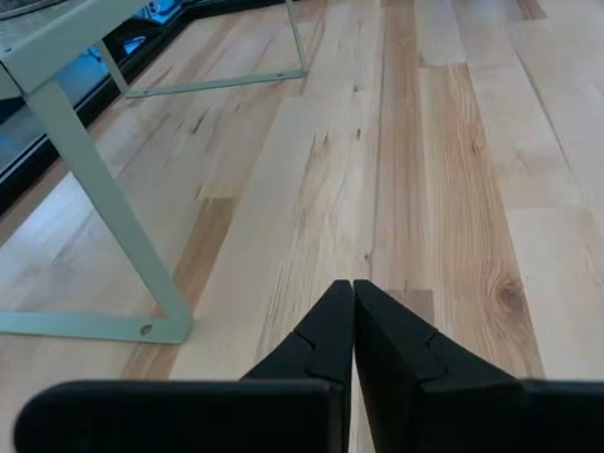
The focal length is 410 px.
> Identify whichever of the spot at 167,188 and the spot at 115,420 lies farther from the camera.
the spot at 167,188
> Report the depth value at the spot at 152,161. No need to be exact.
around 15 inches
> How much farther than the spot at 200,262 is the spot at 122,64 from the camera? No need to be exact.
around 11 inches
> What distance separates the spot at 458,244 from the spot at 115,420? No need to be exact.
around 9 inches
> How much distance separates the camera from the spot at 458,244? No need to be exact.
around 9 inches
